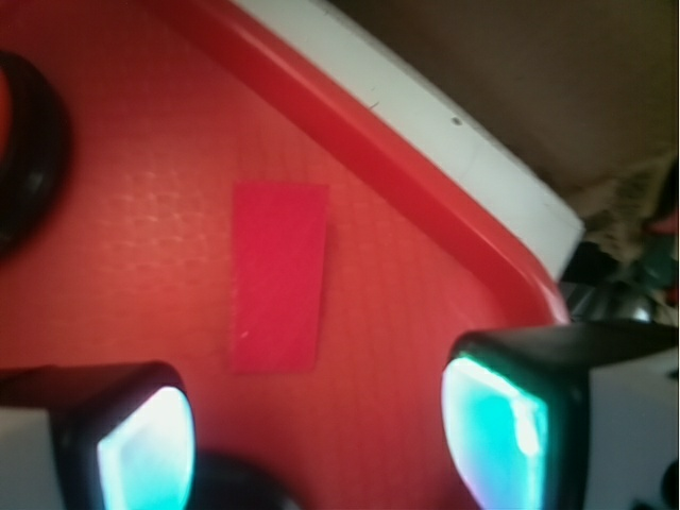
Query: What's the camera depth reading for the red block at 278,276, in centimetres?
Result: 12.3 centimetres
Query: Compute the depth of the point at 441,185 in camera coordinates. Give it in centimetres.
Result: 12.6 centimetres
Query: i need the depth for the point at 244,487
Give it in centimetres.
Result: 11.5 centimetres
Query: Estimate the distance from the camera to the point at 213,427. Give it in centimetres.
Result: 11.7 centimetres
Query: 30 centimetres — is the point at 262,253 closer than that to the camera? Reply YES or NO.
Result: YES
